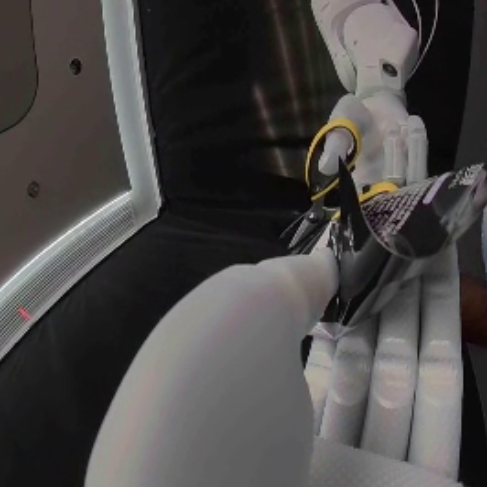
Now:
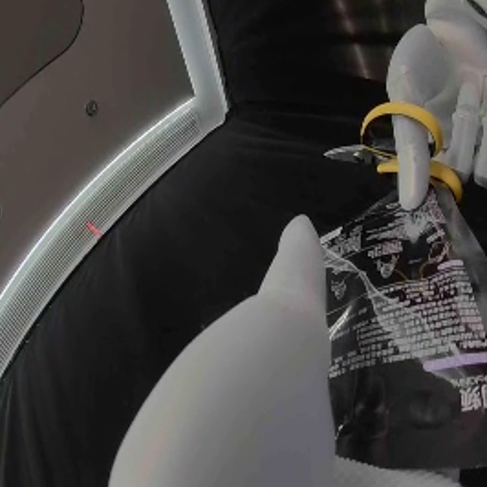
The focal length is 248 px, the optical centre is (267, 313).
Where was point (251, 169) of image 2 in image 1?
[184, 261]
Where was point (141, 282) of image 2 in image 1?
[79, 372]
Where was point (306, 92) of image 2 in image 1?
[233, 190]
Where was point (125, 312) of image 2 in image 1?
[63, 402]
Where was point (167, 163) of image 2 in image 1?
[101, 254]
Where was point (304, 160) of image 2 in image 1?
[232, 249]
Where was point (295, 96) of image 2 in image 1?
[223, 193]
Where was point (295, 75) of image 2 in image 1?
[223, 175]
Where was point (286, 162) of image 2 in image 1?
[216, 254]
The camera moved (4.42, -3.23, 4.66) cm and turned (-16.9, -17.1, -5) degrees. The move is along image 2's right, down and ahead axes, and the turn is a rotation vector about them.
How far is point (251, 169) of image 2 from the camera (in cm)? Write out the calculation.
Match in image 1: (184, 261)
Lens distortion: too large to triangulate
Depth by eye ≈ 104.9 cm
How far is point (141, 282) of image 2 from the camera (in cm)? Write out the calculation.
Match in image 1: (79, 372)
Lens distortion: too large to triangulate
Depth by eye ≈ 88.4 cm
